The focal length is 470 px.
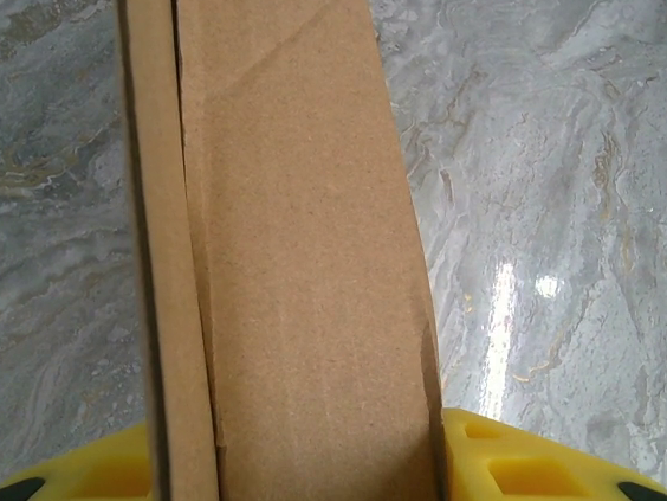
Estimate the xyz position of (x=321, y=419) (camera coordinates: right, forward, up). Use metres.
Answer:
(-0.002, 0.075, -0.028)

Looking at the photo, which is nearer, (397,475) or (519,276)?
(397,475)

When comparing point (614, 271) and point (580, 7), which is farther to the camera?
point (580, 7)

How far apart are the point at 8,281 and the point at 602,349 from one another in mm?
347

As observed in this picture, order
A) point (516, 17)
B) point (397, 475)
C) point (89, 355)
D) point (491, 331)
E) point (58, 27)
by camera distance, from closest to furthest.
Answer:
point (397, 475) < point (89, 355) < point (491, 331) < point (58, 27) < point (516, 17)

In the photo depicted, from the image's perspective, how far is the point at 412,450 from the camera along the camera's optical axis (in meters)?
0.078

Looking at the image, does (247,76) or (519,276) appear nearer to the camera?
(247,76)

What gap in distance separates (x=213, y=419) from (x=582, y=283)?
294 millimetres

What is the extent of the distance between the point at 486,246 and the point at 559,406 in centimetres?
10.4

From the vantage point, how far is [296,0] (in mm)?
100

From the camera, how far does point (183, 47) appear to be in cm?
8.9

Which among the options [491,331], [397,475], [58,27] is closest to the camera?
[397,475]

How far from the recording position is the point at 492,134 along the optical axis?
335 mm

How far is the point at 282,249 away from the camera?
8.2cm

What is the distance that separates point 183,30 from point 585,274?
0.297 meters

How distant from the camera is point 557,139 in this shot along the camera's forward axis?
1.129 ft

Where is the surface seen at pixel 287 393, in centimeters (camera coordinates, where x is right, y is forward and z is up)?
(-0.7, 7.5, -2.3)

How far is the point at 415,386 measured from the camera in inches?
3.23

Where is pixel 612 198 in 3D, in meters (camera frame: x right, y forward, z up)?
(0.198, 0.333, 0.037)

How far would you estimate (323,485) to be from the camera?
0.237 feet

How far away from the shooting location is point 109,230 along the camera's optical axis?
26.2 centimetres

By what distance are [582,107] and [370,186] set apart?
1.116ft

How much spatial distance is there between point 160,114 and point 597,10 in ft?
1.493
